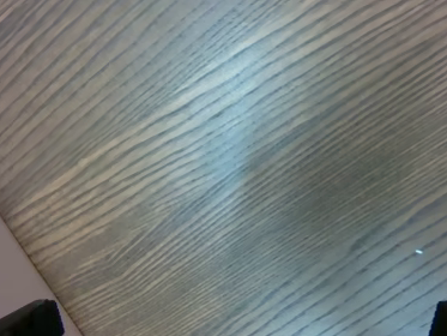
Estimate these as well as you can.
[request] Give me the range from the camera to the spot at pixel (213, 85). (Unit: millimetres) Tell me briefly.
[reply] The estimated depth of the spot at pixel (213, 85) from the camera is 285 mm.
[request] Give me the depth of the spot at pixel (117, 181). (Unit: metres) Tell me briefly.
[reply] The spot at pixel (117, 181) has a depth from the camera of 0.306 m.
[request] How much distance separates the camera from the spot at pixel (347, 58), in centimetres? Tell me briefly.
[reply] The range from the camera to the spot at pixel (347, 58) is 26.9 cm.
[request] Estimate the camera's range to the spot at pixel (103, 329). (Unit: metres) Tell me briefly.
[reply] The camera is separated from the spot at pixel (103, 329) by 0.324 m.
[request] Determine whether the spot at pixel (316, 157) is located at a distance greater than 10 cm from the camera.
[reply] Yes
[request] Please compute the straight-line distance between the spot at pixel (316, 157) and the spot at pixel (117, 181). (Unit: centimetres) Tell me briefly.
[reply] Between the spot at pixel (316, 157) and the spot at pixel (117, 181), the distance is 15.3 cm.
